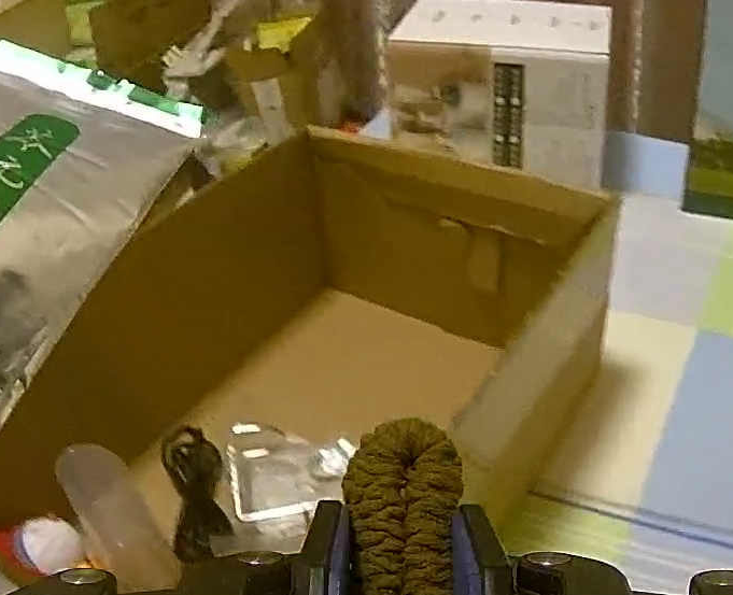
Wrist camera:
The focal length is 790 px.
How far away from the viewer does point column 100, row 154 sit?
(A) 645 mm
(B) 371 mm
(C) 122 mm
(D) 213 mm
(D)
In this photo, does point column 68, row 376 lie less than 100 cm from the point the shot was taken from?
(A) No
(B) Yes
(B)
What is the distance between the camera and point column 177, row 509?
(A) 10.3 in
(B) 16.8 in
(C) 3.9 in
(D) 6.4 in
(B)
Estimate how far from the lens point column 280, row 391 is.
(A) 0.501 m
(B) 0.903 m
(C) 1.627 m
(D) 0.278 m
(A)
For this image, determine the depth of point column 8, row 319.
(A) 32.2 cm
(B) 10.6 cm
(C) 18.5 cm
(C)
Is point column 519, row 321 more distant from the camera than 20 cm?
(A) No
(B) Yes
(B)
